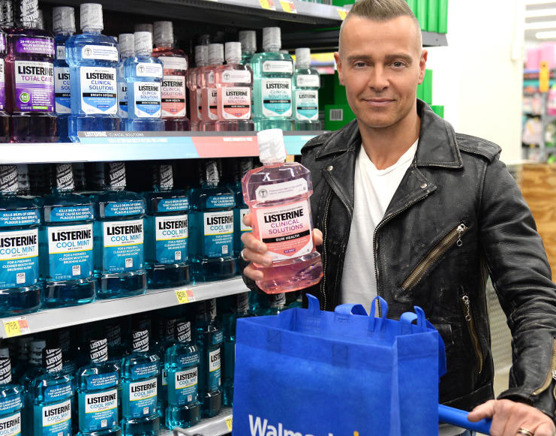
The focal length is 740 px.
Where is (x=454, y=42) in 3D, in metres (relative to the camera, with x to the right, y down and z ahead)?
(1.19, -1.18, 4.97)

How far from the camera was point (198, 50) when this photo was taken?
261 centimetres

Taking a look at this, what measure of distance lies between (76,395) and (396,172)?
117cm

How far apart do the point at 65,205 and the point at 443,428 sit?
46.6 inches

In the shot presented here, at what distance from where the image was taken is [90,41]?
7.12 feet

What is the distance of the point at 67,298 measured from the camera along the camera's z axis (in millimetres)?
2101

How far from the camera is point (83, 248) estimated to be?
2.13 m

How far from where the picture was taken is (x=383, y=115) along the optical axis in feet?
5.65

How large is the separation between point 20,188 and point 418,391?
135 centimetres

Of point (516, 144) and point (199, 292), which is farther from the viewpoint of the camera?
point (516, 144)

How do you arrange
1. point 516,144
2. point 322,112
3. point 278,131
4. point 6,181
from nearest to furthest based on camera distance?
point 278,131, point 6,181, point 322,112, point 516,144

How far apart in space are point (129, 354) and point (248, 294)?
0.57m

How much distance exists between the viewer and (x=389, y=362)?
1.09 metres

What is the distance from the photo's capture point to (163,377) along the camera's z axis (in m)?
2.46

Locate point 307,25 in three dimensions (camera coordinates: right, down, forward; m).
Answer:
(0.13, -0.84, 3.23)

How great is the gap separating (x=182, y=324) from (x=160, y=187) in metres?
0.47

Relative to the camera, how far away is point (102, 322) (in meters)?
2.36

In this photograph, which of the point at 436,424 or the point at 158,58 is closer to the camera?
the point at 436,424

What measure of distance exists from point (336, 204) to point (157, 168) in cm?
80

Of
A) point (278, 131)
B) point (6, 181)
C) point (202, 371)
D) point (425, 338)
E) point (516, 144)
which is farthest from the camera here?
point (516, 144)

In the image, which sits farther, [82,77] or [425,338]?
[82,77]

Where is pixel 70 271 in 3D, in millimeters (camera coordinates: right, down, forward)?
(-587, 150, 2097)

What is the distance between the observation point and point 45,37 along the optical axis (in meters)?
2.02
